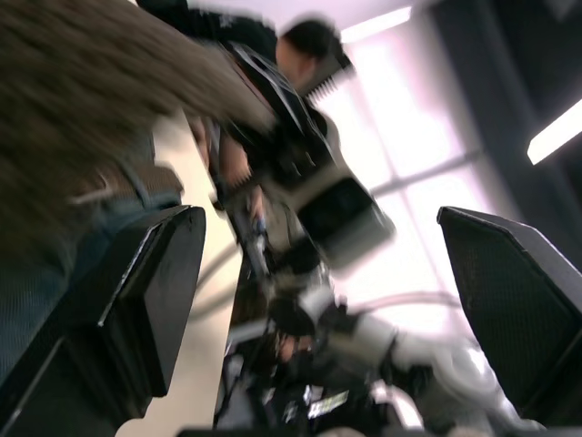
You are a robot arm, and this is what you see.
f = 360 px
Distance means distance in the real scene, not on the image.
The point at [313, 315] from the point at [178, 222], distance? 0.324 metres
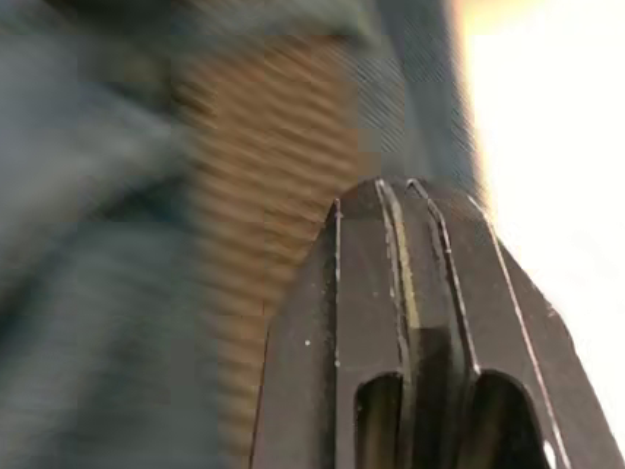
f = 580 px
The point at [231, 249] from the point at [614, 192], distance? 0.101 metres
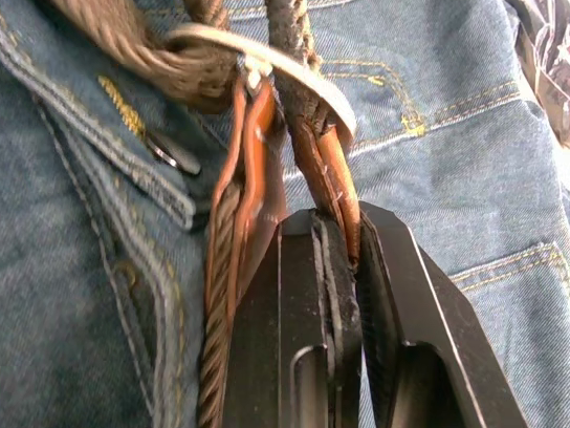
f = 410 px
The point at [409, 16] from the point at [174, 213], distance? 0.191 metres
